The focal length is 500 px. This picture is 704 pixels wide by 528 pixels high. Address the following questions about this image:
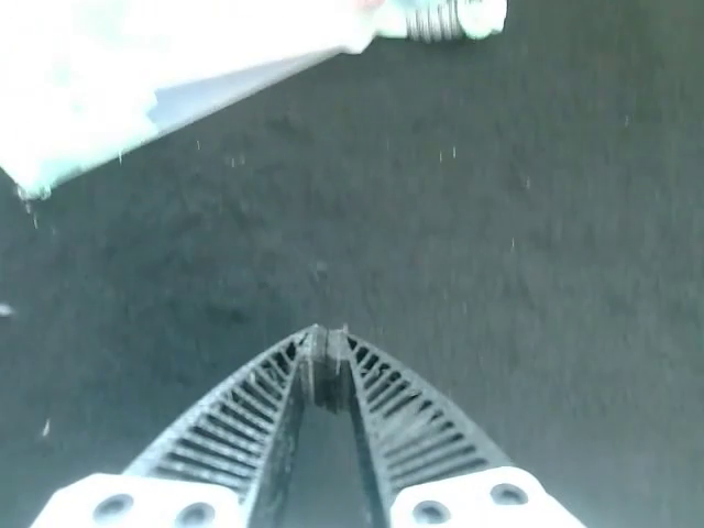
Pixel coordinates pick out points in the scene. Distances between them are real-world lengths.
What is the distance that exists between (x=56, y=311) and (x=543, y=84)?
24.4cm

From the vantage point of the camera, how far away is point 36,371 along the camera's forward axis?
19.8 centimetres

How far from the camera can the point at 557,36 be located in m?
0.258

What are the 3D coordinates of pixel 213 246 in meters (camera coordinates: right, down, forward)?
(-0.059, -0.004, 0.217)

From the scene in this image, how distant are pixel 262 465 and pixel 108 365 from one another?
13.5 cm

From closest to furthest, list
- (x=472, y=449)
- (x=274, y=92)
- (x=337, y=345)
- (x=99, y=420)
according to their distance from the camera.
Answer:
(x=472, y=449) → (x=337, y=345) → (x=99, y=420) → (x=274, y=92)

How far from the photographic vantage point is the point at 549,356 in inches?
7.24

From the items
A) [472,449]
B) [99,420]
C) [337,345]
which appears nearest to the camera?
[472,449]

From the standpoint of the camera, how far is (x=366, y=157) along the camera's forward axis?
0.761 ft

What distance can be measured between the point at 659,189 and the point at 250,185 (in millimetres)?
178

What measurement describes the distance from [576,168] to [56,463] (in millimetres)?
239

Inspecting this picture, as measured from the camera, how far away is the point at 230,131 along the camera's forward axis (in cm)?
24.6

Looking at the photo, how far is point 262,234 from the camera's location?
0.218 meters

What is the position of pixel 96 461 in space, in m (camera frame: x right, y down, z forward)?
(-0.091, 0.074, 0.181)

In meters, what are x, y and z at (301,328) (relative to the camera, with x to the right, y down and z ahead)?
(-0.019, 0.028, 0.196)

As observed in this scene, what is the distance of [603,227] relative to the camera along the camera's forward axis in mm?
206

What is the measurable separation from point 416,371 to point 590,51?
7.38 inches

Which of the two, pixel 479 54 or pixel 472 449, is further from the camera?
pixel 479 54

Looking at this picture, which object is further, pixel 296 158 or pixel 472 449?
pixel 296 158

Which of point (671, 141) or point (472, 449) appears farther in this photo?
point (671, 141)

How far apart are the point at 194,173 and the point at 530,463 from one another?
0.610 feet

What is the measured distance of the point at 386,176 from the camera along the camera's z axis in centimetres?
22.6

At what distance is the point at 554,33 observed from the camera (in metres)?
0.259
